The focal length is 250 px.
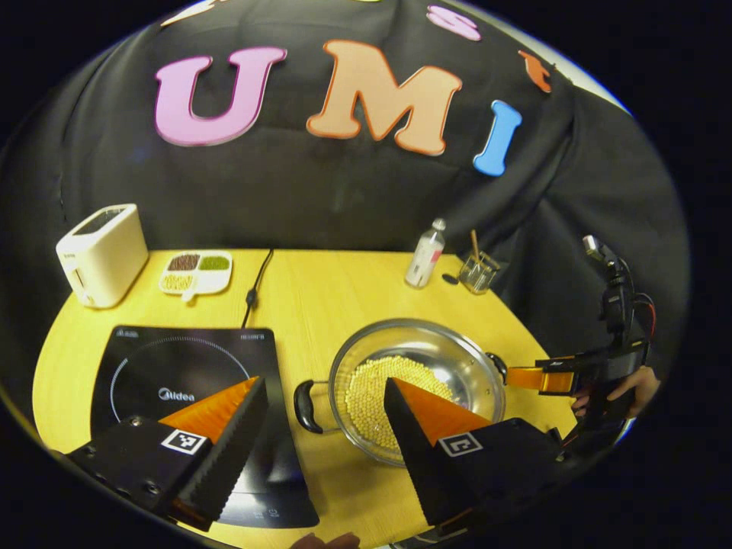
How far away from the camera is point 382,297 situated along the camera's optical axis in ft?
1.81

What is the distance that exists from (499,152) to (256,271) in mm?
749

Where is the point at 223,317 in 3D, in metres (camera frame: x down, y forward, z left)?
(0.088, 0.373, 0.250)

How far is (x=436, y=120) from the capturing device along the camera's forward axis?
0.45 metres

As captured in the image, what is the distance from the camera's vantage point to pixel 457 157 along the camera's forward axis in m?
0.54

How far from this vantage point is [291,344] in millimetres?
374

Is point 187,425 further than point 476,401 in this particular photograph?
No

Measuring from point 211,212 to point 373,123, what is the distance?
1.396 ft

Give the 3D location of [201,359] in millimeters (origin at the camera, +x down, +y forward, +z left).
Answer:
(132, 255, 218)

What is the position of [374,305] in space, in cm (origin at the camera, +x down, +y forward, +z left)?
(7.5, 52.2, -1.8)

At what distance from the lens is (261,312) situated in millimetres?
412

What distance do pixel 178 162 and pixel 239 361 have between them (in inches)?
18.59

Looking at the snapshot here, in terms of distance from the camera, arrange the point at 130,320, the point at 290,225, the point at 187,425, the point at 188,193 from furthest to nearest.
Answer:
1. the point at 290,225
2. the point at 188,193
3. the point at 130,320
4. the point at 187,425

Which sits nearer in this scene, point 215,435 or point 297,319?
point 215,435

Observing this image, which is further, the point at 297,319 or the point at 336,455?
the point at 297,319

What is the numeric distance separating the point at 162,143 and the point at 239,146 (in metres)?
0.18

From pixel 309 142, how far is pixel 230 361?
47.9 cm

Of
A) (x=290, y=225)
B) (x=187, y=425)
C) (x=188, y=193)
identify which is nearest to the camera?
(x=187, y=425)

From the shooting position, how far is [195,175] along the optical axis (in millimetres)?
386

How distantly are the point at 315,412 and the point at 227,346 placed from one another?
0.16m

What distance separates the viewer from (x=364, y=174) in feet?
1.72

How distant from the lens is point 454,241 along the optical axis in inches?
28.63

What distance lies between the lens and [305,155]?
447 millimetres
